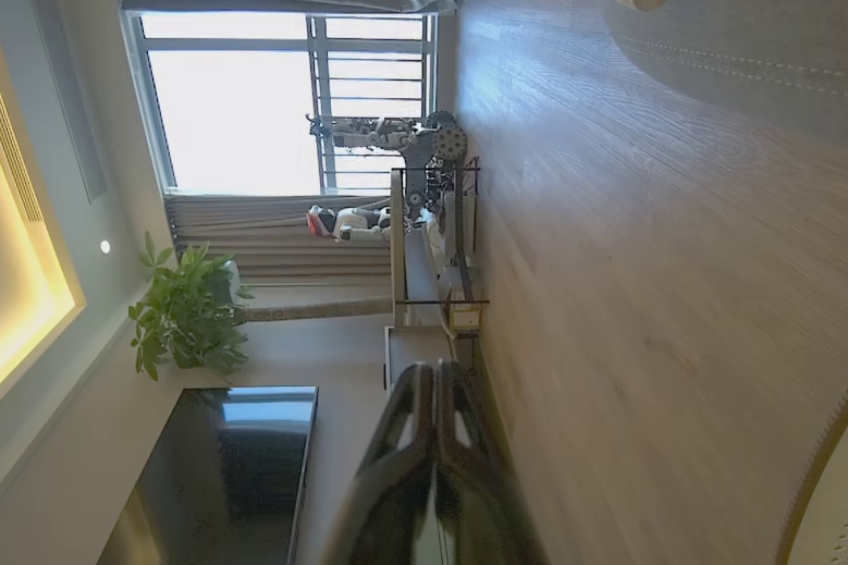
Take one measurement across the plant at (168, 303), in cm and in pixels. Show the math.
Physical span ≈ 66.1 cm
Edges: (130, 306), (232, 300)
Span in pixels = sqrt((232 - 130)^2 + (306 - 300)^2) = 102 px
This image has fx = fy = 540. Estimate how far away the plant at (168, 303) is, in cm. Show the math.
Depth = focal length * physical span / span in pixels = 540 * 66.1 / 102 = 349.9 cm
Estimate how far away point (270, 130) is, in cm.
389.0
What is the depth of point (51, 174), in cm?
327.0
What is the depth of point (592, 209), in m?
1.247
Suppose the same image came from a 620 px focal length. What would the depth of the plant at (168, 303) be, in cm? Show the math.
Depth = focal length * physical span / span in pixels = 620 * 66.1 / 102 = 401.8 cm
